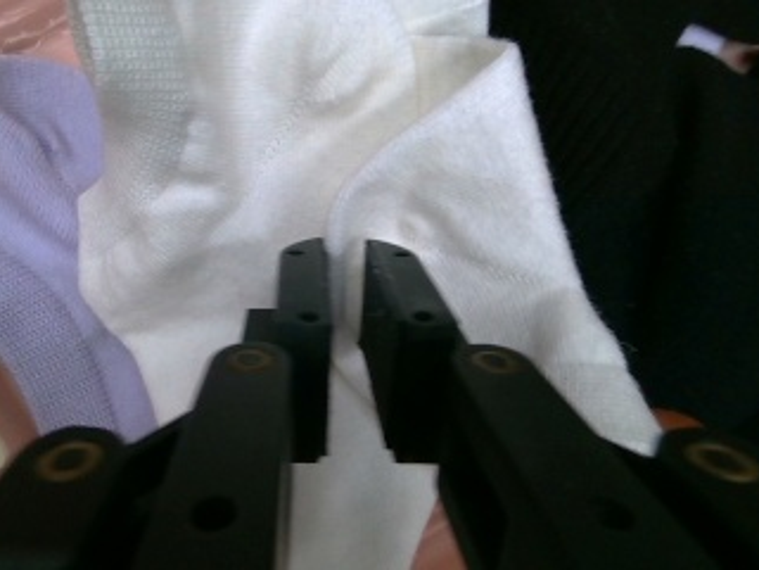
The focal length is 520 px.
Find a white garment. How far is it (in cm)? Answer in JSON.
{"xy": [311, 119], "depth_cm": 9.9}
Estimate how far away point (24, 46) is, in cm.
12.4
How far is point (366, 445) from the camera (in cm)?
10.3
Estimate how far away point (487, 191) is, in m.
0.10
